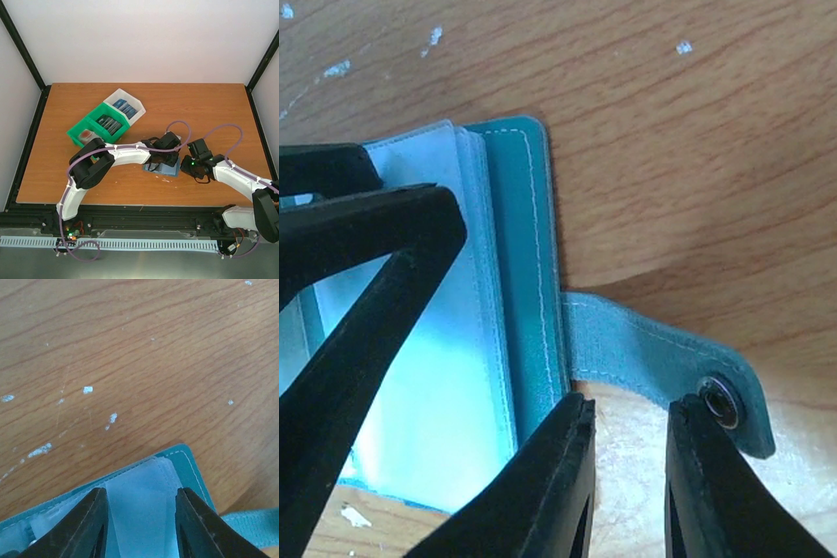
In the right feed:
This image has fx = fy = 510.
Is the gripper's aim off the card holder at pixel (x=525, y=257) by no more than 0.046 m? Yep
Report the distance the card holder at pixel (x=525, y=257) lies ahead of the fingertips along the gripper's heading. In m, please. ~0.034 m
